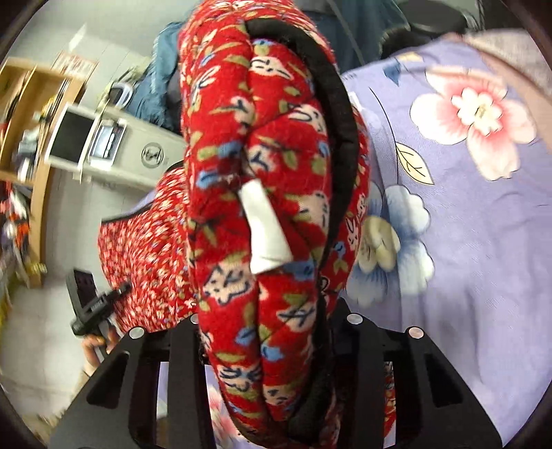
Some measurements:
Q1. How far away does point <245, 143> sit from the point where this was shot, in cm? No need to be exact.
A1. 5

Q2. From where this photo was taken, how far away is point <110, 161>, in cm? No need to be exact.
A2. 86

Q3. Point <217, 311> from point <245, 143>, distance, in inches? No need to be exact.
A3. 2

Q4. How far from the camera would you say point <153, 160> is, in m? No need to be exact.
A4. 0.99

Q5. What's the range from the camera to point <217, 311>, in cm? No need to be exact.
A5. 6

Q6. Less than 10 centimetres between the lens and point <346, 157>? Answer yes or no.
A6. yes

